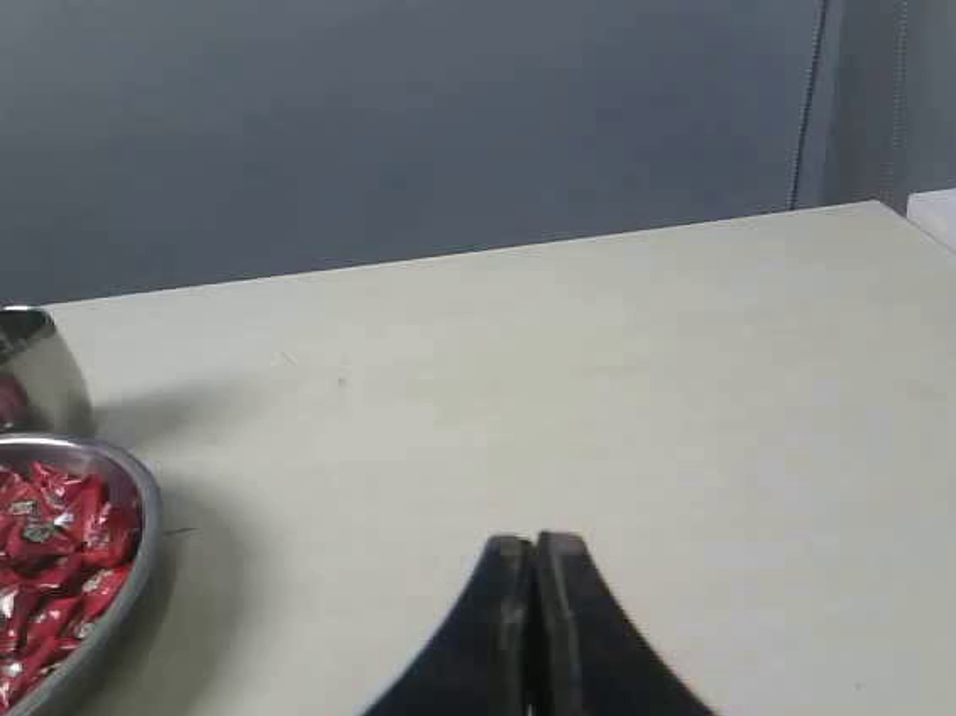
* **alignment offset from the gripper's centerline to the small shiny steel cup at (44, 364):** 0.260 metres to the left, 0.082 metres down
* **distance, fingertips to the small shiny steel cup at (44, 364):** 0.425 metres
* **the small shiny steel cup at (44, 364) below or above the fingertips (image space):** above
